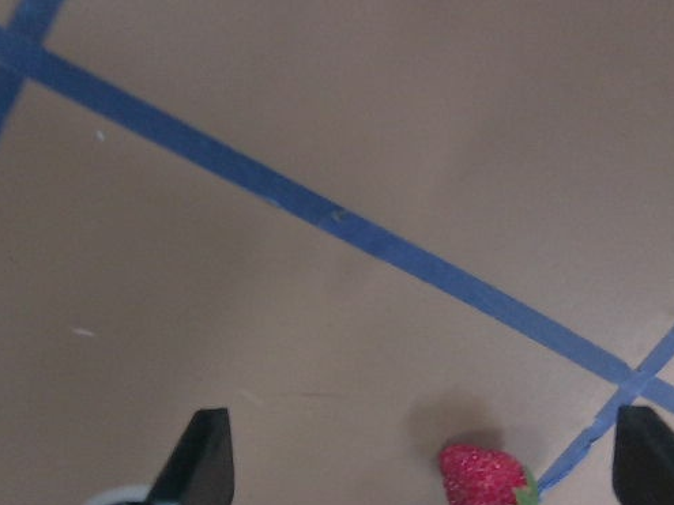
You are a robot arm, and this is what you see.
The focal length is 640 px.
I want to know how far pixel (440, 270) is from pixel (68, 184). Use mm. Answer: About 117 millimeters.
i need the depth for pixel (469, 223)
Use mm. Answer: About 206 millimeters.
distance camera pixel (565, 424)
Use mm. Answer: About 242 millimeters.
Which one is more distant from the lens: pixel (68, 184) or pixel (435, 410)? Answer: Pixel (435, 410).
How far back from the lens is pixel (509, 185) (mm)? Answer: About 202 millimeters.
